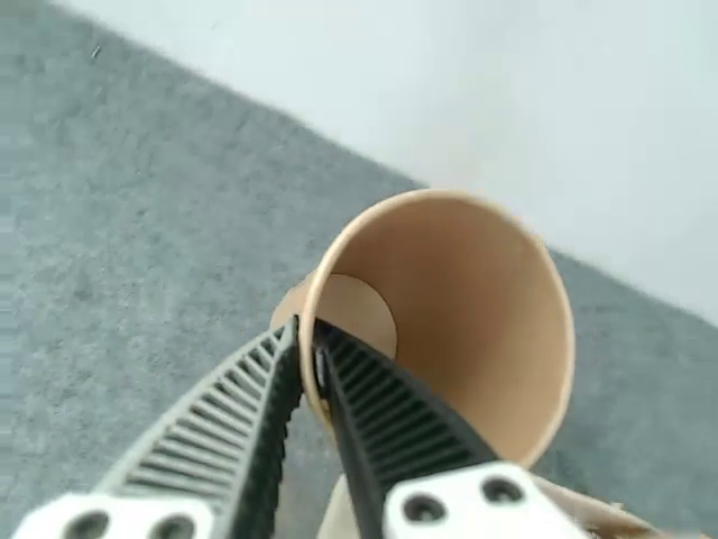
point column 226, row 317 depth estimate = 35 cm
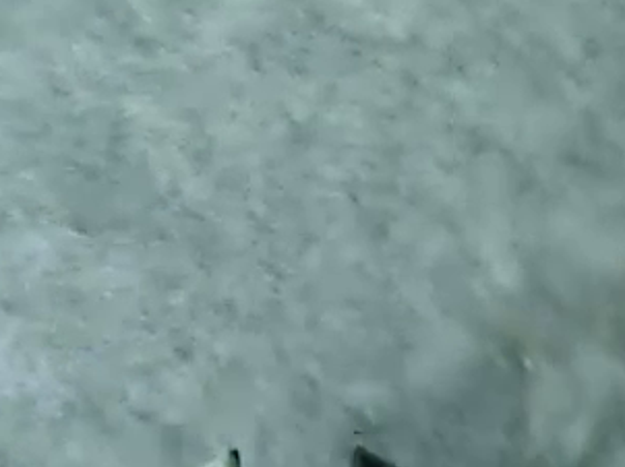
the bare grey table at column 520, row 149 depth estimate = 17 cm
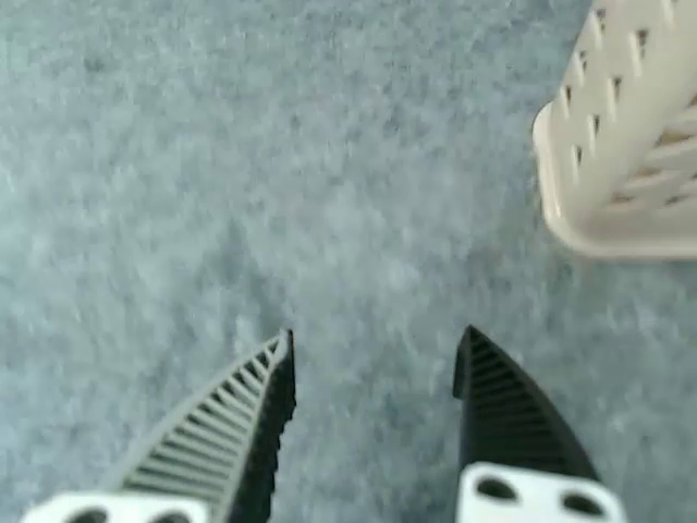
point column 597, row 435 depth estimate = 16 cm
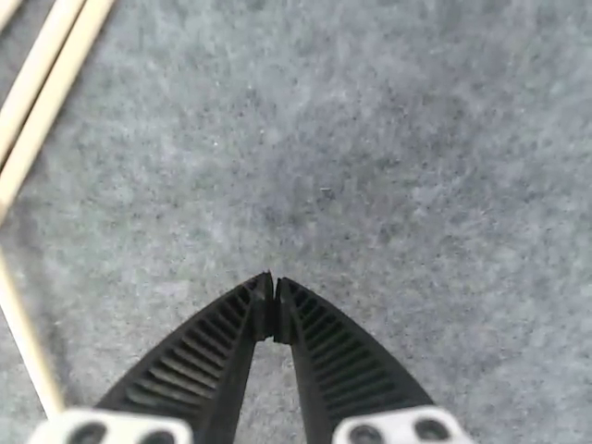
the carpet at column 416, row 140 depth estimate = 13 cm
